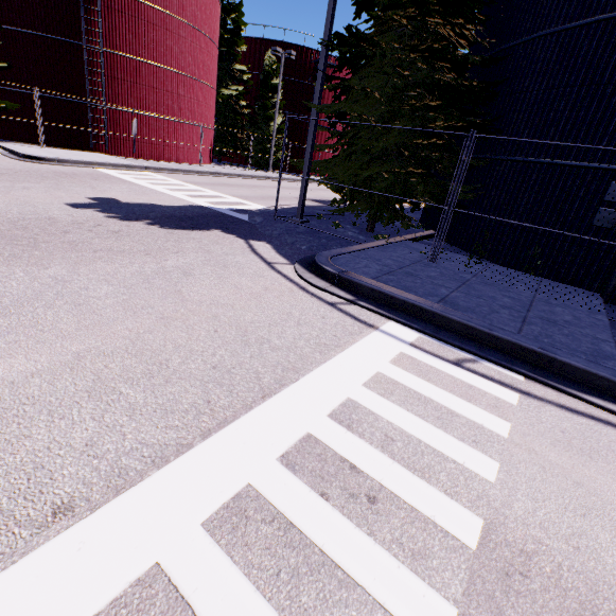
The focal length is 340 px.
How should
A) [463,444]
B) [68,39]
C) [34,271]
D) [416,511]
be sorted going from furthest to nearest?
[68,39] > [34,271] > [463,444] > [416,511]

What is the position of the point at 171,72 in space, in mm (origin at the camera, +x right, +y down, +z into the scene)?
(-9548, -16437, 22890)

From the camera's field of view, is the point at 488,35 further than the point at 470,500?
Yes

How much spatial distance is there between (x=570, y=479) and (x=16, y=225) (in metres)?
9.52

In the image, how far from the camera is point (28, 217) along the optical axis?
729 cm

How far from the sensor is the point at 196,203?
1221 centimetres

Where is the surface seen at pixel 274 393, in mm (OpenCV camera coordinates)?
(-340, 845, 3397)

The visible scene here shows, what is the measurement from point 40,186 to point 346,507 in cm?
1304

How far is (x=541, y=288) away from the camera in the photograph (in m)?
7.87

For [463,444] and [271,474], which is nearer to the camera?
[271,474]

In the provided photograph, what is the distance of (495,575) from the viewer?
7.23ft

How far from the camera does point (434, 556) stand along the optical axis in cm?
224

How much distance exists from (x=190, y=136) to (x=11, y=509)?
29.2 metres

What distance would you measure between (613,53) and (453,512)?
10583mm

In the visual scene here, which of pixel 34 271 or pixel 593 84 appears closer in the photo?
pixel 34 271

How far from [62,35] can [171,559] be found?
27800 millimetres

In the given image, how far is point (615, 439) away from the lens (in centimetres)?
367

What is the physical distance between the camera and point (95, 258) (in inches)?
230

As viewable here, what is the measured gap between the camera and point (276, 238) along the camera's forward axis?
9241 millimetres

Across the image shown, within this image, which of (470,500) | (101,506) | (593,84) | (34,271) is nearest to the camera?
(101,506)

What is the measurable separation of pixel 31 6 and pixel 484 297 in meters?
27.7

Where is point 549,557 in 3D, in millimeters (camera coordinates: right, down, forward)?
(1624, 1670, 2373)

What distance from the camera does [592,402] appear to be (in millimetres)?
4176
